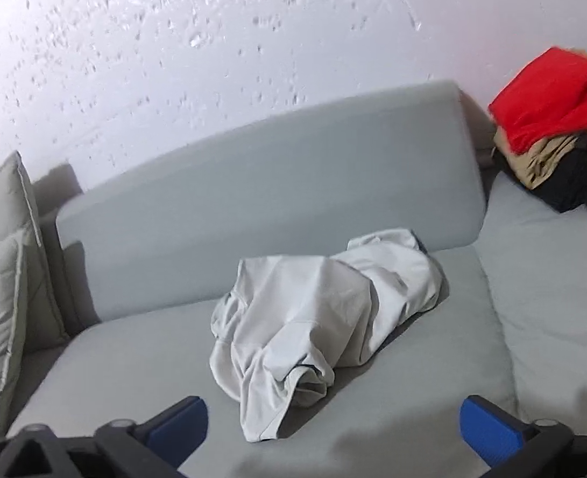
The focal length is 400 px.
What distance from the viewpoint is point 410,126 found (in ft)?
1.91

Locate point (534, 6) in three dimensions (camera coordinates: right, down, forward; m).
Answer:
(0.404, -0.439, 0.532)

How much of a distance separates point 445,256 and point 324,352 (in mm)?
265

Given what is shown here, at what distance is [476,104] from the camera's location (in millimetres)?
645

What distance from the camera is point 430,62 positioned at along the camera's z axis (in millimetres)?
633

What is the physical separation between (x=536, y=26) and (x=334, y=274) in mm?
577

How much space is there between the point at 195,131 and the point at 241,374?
51.6 centimetres

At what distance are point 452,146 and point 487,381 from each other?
36.6cm

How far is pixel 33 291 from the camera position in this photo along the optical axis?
2.489ft

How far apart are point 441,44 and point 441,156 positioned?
0.23m

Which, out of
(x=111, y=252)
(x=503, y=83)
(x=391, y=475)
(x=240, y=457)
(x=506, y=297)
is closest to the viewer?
(x=391, y=475)

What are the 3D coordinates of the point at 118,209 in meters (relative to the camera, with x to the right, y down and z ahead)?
(-0.351, -0.069, 0.753)

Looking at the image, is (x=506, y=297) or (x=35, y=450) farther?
(x=506, y=297)

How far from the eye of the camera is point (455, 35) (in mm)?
599

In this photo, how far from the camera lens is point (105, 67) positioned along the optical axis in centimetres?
74.3

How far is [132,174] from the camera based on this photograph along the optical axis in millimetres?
759

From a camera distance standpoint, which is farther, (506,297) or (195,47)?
(195,47)

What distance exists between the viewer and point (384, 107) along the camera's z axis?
0.59 m

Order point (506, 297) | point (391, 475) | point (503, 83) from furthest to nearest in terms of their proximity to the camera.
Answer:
point (503, 83) → point (506, 297) → point (391, 475)

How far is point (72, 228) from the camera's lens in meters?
0.81

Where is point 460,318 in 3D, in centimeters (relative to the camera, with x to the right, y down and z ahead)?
(19.5, 8.9, 43.4)

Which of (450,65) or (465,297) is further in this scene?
(450,65)

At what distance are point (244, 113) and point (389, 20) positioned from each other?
0.32 m
